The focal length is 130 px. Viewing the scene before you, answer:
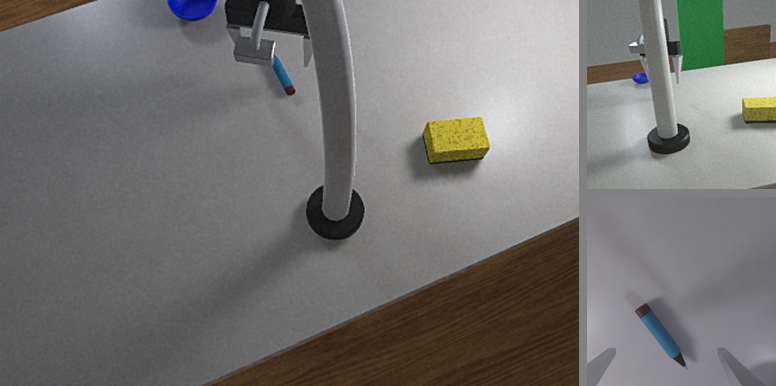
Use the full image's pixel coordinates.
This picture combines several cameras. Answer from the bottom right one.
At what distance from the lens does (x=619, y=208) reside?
0.480ft

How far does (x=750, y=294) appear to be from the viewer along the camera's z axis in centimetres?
16.7

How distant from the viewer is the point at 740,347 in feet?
0.589

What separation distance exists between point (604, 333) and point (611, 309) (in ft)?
0.113

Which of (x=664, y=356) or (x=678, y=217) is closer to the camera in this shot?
(x=678, y=217)

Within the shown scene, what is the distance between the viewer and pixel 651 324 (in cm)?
15.3

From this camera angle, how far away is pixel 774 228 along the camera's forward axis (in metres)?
0.155

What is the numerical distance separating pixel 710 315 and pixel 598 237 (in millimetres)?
163

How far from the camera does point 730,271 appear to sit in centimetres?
16.2

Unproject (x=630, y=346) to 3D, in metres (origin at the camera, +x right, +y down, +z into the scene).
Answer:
(-0.069, 0.075, 0.175)

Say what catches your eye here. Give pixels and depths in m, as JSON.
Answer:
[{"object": "marker", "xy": [660, 333], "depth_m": 0.156}]

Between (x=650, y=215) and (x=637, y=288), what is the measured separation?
8.6 cm

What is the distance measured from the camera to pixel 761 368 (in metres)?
0.186

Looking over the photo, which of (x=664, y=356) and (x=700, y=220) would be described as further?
(x=664, y=356)

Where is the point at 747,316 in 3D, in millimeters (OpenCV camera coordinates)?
(87, 32, 172)

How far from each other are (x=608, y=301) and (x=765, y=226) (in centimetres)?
20.8

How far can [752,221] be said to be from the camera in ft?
0.502
